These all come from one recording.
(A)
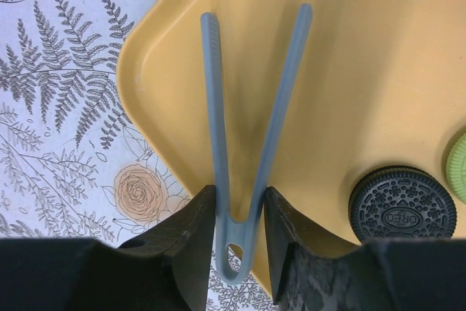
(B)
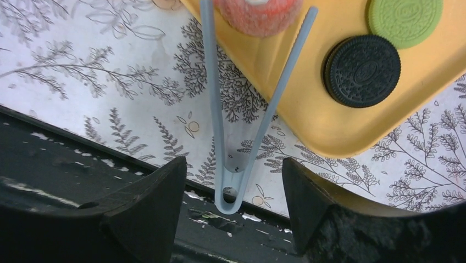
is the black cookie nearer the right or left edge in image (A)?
right
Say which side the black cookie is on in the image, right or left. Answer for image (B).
right
